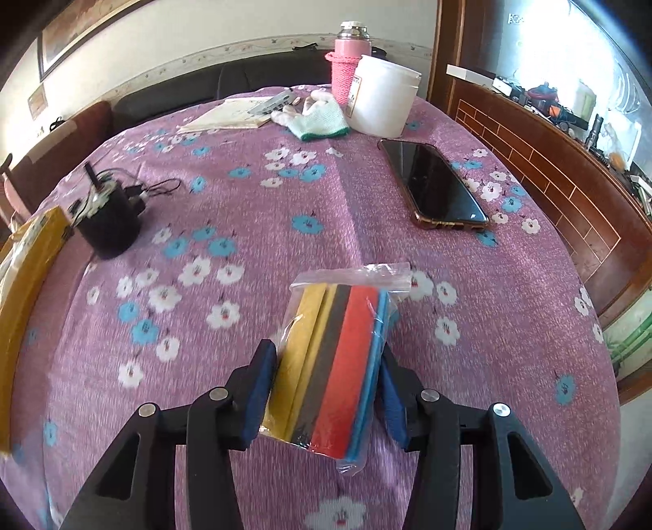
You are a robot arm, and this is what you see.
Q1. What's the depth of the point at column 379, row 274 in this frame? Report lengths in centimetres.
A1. around 14.8 centimetres

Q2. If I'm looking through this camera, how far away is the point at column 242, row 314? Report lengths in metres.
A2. around 0.139 metres

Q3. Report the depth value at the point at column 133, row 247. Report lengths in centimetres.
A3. around 17.5 centimetres

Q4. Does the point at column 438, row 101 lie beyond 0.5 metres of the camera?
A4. yep

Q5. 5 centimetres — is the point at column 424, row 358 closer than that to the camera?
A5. nope

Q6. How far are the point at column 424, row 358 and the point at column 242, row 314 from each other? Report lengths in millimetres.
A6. around 105 millimetres

